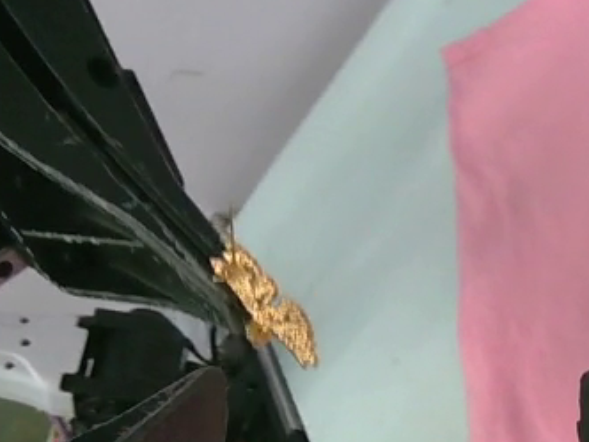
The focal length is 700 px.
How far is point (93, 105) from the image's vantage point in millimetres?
211

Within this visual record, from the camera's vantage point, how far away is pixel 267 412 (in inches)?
21.94

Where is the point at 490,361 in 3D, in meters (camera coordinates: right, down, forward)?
(0.115, 0.082, 0.393)

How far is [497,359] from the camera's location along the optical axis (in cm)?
39.0

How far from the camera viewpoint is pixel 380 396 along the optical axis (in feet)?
1.534

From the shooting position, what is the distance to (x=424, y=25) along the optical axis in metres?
0.646

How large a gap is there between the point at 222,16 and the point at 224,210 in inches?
8.70

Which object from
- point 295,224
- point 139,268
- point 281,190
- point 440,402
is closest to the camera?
point 139,268

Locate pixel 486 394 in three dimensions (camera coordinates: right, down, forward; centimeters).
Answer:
(11.1, 10.0, 38.4)

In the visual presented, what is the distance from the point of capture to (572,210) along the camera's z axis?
39.7 cm

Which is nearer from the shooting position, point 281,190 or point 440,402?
point 440,402

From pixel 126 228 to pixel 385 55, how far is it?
1.695 feet

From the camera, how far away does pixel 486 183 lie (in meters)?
0.470

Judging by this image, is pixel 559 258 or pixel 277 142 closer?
pixel 559 258

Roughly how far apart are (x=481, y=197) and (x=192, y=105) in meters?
0.398

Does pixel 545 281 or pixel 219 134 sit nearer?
pixel 545 281

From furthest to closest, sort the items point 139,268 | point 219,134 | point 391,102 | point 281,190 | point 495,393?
point 219,134 > point 281,190 > point 391,102 > point 495,393 > point 139,268

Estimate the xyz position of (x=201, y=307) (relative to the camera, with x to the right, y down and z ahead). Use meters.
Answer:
(-0.027, 0.026, 0.210)

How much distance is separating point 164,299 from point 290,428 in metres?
0.336

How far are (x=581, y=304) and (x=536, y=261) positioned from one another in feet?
0.154

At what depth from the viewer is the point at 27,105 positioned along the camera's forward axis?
0.205 m

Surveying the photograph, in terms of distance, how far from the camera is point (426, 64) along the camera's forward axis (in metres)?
0.613

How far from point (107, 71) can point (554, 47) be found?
35.8cm
